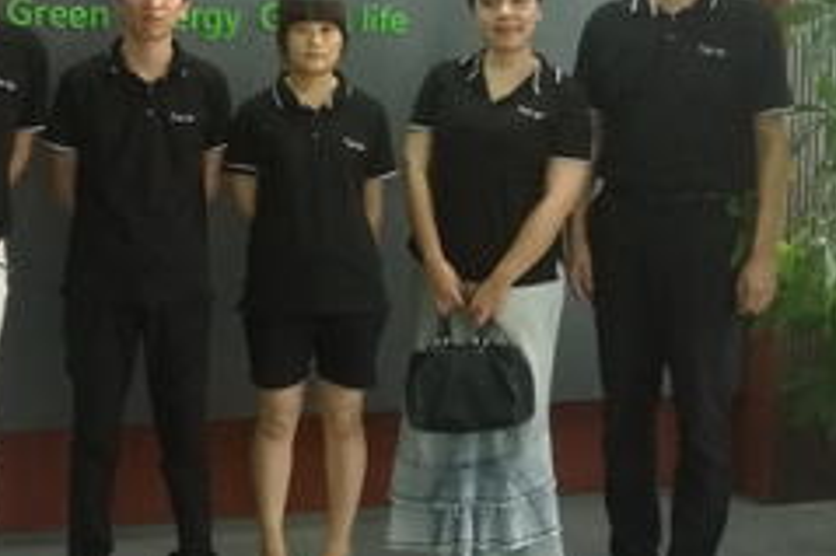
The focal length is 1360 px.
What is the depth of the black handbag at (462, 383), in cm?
323.4
